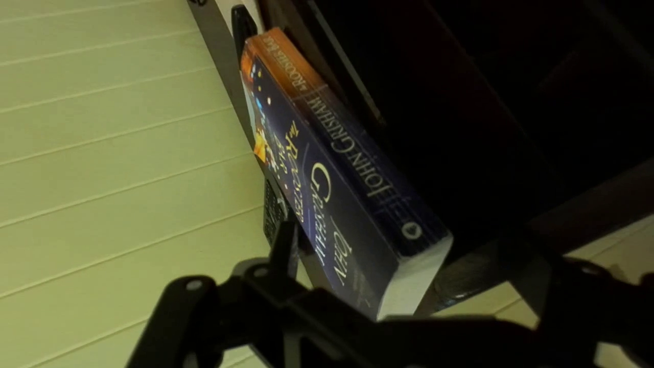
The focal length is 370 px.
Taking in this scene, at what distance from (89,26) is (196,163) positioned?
292 mm

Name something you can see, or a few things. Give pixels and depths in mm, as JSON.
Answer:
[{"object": "book", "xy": [327, 168], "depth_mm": 186}]

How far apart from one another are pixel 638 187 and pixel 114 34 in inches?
26.19

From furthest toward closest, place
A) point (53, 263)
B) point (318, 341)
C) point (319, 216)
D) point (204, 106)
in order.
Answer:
1. point (204, 106)
2. point (53, 263)
3. point (319, 216)
4. point (318, 341)

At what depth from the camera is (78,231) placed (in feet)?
1.434

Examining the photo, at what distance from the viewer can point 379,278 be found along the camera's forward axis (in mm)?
166

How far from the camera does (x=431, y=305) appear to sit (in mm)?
192

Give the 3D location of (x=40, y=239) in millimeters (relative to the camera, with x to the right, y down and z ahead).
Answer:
(-327, 60, 425)

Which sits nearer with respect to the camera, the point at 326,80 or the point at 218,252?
the point at 326,80

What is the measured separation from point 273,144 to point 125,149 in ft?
1.058

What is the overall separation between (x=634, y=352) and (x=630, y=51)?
0.279 m

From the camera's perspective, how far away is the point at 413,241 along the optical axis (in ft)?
0.501

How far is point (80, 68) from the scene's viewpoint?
53.7 centimetres

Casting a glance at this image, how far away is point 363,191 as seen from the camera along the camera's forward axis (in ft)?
0.554

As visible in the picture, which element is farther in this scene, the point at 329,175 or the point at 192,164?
the point at 192,164

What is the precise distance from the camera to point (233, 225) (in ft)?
1.560

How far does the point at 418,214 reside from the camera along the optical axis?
0.524ft

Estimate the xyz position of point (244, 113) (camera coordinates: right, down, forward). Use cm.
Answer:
(-11.4, -9.8, 50.7)
